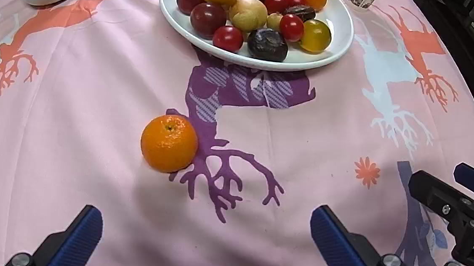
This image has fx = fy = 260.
Q1. To avoid crossing, the arm entering from the image's left edge should take which object, the red tomato @ (290, 22) or the orange @ (169, 142)?
A1. the orange

Q2. Which side of the red tomato @ (290, 22), right or left in the image, would need padding to protect it from a sideways knock against the orange @ (169, 142)?
A2. left

